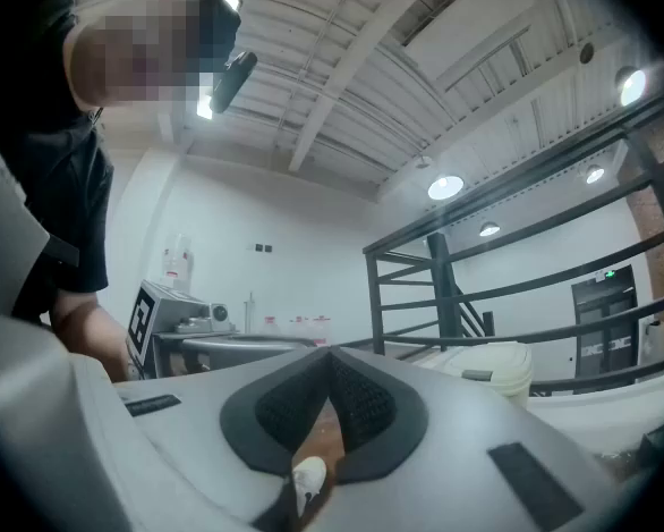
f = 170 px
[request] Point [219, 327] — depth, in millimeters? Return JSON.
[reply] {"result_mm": 158}
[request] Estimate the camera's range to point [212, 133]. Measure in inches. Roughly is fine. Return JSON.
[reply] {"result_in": 83}
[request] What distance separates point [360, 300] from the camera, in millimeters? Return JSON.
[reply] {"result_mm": 2841}
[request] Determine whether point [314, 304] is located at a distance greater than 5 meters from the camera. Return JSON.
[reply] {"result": false}
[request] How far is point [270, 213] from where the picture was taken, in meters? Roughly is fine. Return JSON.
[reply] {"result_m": 2.57}
